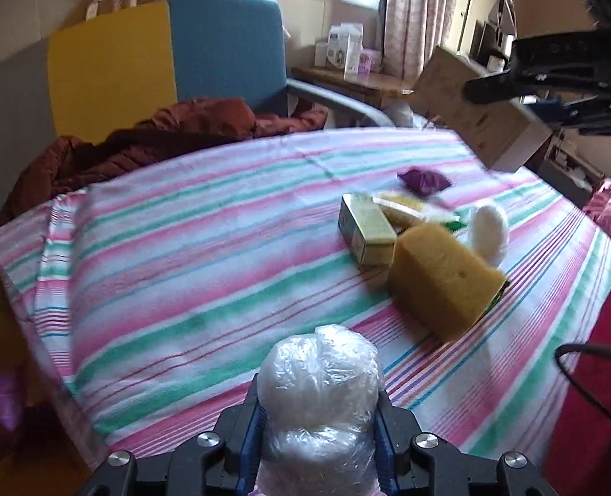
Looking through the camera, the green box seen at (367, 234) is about 24.4 centimeters away.
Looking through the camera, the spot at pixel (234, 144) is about 44.8 centimeters away.
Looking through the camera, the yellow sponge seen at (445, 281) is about 18.5 centimeters away.
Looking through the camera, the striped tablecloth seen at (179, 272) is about 23.4 centimeters away.
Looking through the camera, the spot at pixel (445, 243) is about 20.5 centimeters away.
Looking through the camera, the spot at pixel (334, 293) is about 23.0 centimeters away.
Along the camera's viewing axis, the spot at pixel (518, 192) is 46.2 centimeters out.
